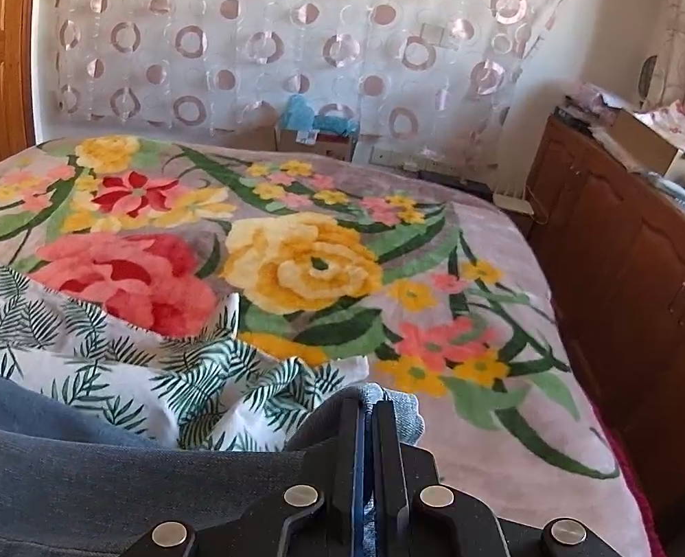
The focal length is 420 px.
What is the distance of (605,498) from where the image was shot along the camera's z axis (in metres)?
0.452

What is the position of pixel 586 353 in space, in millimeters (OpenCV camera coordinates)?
(811, 237, 1270)

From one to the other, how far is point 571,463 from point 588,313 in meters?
0.959

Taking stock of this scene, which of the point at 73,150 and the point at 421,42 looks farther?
the point at 421,42

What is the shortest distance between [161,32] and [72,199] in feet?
3.754

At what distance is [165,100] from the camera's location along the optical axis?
1.673m

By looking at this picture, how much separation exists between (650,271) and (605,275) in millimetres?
210

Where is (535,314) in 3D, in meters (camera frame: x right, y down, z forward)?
(0.365, 0.063, 0.765)

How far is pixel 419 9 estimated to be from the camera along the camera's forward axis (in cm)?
145.9

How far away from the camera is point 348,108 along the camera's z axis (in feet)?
5.601

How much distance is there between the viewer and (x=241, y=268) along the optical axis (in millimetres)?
717

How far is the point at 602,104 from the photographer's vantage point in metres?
1.372

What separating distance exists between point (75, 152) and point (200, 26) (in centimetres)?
90.3

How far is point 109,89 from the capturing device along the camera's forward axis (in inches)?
64.07

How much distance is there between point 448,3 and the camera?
4.686 feet

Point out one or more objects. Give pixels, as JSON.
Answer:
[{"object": "leaf-print cloth", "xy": [109, 358]}]

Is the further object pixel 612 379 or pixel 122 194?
pixel 612 379
